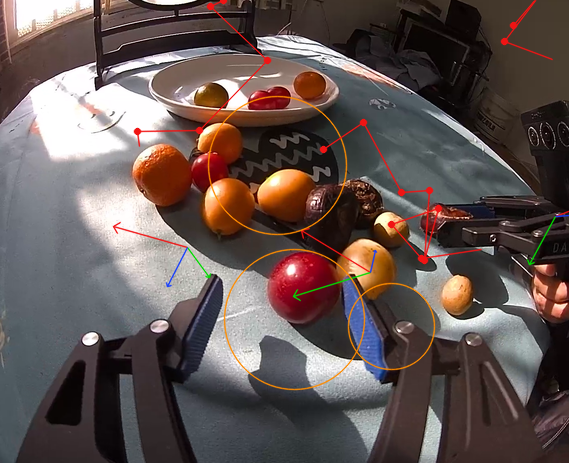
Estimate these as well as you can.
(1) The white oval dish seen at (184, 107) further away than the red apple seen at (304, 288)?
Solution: yes
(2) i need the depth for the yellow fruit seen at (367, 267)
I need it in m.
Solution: 0.130 metres, roughly.
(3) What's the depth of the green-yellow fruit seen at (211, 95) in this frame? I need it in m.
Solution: The depth is 0.223 metres.
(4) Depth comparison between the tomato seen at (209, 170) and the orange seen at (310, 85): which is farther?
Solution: The orange is the more distant one.
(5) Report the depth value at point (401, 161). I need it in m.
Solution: About 0.262 metres.
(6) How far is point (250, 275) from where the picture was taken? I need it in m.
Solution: Roughly 0.153 metres.
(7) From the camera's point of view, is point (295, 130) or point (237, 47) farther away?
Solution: I think point (237, 47).
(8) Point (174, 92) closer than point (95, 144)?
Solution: no
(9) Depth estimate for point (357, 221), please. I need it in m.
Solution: I'd estimate 0.182 metres.
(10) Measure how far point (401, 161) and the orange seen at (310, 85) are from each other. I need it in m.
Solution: Straight line: 0.158 metres.
